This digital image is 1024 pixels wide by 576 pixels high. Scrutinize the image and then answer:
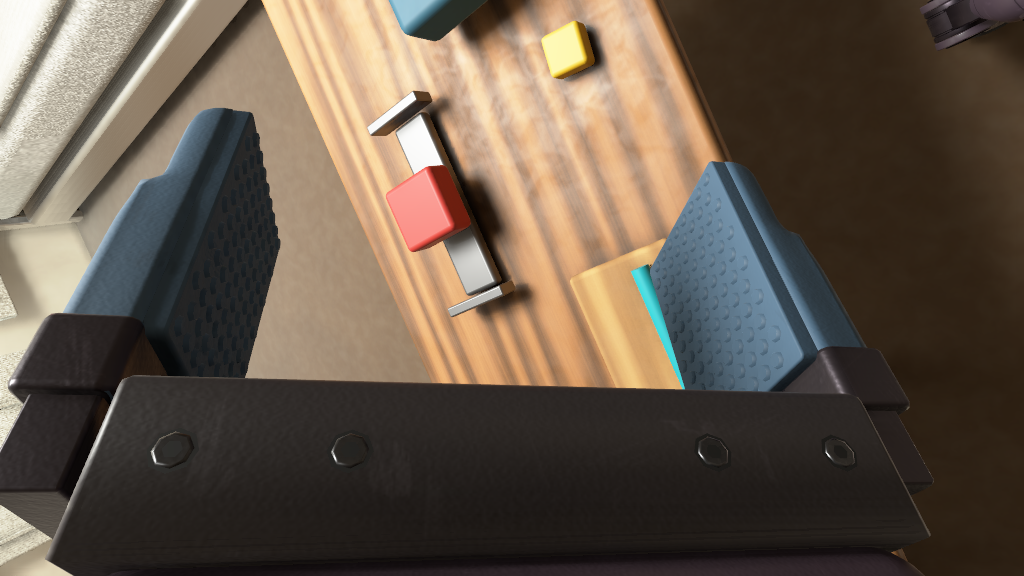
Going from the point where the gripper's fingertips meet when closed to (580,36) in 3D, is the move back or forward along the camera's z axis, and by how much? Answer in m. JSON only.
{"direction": "forward", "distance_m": 0.501}

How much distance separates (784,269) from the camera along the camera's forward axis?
10.3 centimetres

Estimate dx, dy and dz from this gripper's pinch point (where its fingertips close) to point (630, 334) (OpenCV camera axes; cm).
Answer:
(15.1, 7.6, 55.3)

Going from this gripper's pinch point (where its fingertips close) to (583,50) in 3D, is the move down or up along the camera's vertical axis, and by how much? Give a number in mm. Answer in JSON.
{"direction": "up", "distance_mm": 250}

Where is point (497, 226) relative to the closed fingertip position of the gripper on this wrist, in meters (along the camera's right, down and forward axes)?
(-0.014, -0.066, 0.645)

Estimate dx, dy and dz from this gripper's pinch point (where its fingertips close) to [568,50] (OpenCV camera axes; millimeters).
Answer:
(71, -253, 509)

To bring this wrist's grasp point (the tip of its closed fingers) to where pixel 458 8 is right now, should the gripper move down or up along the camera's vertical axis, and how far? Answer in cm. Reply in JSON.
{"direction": "up", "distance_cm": 30.5}

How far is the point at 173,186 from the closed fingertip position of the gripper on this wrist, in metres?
0.063

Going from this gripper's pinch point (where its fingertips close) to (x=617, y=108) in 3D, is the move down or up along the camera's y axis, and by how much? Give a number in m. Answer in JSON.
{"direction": "up", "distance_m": 0.191}

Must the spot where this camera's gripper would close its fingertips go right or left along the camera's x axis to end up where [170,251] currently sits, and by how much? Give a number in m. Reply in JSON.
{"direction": "left", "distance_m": 0.044}

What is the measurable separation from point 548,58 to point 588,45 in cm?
4.8

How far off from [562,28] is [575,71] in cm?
4.9

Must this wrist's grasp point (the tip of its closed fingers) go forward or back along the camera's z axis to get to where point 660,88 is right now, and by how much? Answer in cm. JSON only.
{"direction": "forward", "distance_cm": 49.5}

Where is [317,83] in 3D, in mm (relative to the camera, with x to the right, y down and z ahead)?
(-308, -324, 882)

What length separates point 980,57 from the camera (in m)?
1.070

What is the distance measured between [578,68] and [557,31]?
0.048 meters

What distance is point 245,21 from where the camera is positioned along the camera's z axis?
2052mm

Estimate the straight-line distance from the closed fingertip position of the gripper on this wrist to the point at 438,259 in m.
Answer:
0.720

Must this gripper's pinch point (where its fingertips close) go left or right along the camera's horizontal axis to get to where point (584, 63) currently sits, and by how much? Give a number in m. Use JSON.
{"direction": "right", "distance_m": 0.089}

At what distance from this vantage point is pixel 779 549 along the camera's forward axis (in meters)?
0.066
